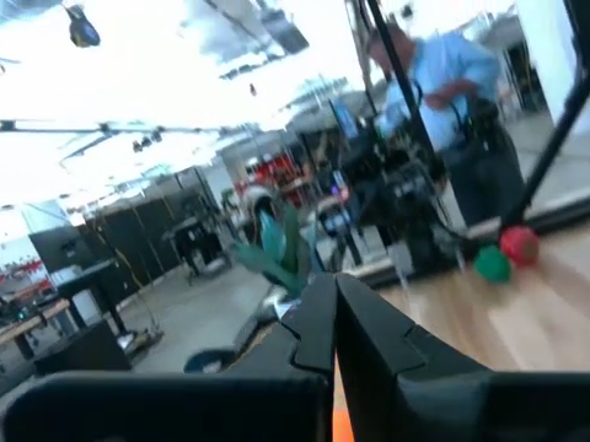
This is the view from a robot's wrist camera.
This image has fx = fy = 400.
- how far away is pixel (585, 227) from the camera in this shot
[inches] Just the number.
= 25.0
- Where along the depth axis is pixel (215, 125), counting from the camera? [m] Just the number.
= 4.679
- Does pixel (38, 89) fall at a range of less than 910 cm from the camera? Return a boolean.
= true
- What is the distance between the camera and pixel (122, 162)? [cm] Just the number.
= 476.2
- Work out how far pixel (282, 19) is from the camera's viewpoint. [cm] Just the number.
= 427.8
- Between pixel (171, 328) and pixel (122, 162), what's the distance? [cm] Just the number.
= 206.7
